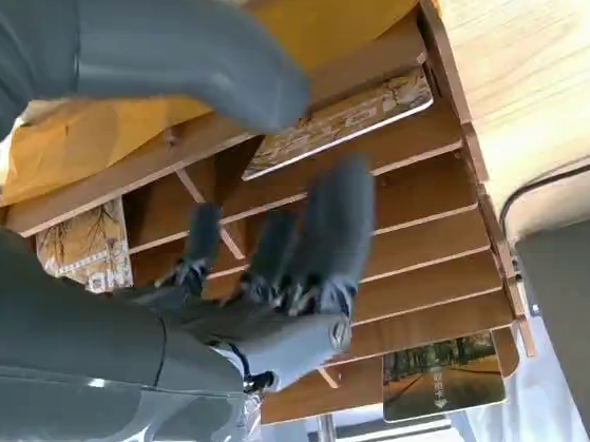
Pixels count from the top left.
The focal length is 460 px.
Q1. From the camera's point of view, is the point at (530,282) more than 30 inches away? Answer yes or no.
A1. no

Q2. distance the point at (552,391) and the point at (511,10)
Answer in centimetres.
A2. 78.7 centimetres

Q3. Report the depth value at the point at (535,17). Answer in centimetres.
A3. 21.2 centimetres

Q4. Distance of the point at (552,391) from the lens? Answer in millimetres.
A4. 786 millimetres

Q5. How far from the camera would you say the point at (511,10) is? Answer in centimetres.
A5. 20.8 centimetres

